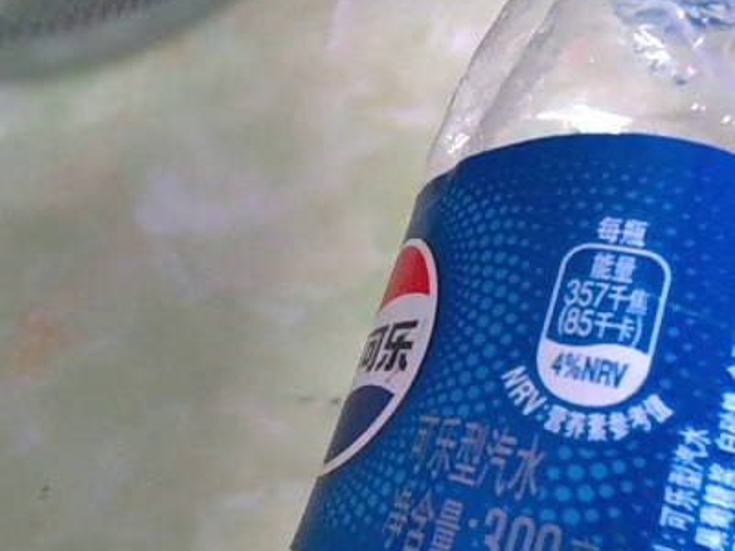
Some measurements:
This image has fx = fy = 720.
Input: How far from the camera would you say the spot at (247,526) is?
Output: Around 15.8 cm.
Input: How far away does the spot at (230,399) sit from the point where this was shot?
Output: That's 16.6 cm.
Input: I want to know how far the spot at (22,531) is from the camera.
Output: The camera is 15.0 cm from the spot at (22,531).
Input: Tell me which of the spot at (72,529) and the spot at (225,252) sits nearer to the lens.
Output: The spot at (72,529) is closer to the camera.
Input: How much is the distance from the spot at (247,526) to the spot at (72,529)?
Output: approx 3.5 cm
